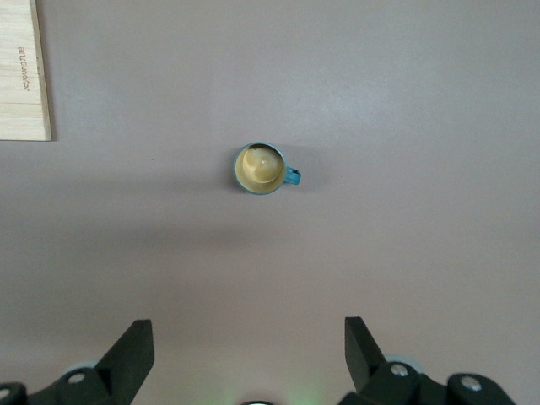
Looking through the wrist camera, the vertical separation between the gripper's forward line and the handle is 6.0 cm up.
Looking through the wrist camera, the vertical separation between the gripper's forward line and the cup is 6.9 cm up.
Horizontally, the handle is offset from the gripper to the right.
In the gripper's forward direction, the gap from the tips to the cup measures 43.4 cm.
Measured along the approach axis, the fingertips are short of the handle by 40.3 cm.
